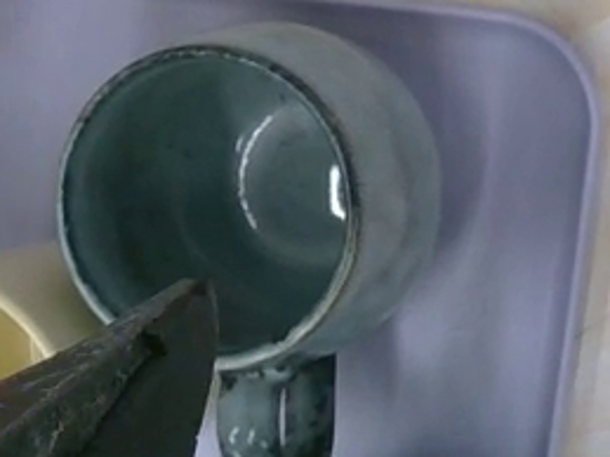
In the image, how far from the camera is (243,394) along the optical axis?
9.53 inches

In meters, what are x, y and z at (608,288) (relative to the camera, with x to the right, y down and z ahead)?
(0.096, 0.019, 0.284)

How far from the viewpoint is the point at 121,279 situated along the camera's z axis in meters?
0.25

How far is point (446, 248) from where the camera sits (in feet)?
0.98

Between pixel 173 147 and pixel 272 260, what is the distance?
0.05 m

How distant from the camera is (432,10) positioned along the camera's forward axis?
290 mm

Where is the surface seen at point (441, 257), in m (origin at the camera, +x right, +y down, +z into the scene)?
(0.045, 0.009, 0.299)

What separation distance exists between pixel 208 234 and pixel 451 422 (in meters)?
0.10

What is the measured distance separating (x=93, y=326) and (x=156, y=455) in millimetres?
130

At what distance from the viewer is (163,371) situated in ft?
0.43

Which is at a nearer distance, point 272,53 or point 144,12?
point 272,53

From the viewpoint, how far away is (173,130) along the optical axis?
27.5cm

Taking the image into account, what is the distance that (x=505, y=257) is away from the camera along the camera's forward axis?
292 millimetres

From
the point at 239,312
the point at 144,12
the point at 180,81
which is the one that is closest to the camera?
the point at 180,81

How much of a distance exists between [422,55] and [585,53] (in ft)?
0.17

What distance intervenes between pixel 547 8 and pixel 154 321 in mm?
197

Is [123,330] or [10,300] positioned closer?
[123,330]

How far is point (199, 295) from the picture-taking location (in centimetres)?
15.0

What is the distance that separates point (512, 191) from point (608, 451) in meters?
0.09

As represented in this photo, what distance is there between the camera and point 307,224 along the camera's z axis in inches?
12.09

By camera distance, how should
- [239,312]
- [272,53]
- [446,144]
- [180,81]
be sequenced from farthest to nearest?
[446,144], [239,312], [180,81], [272,53]

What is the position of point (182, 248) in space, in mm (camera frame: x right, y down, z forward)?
(-35, 6, 283)

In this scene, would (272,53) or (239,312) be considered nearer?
(272,53)
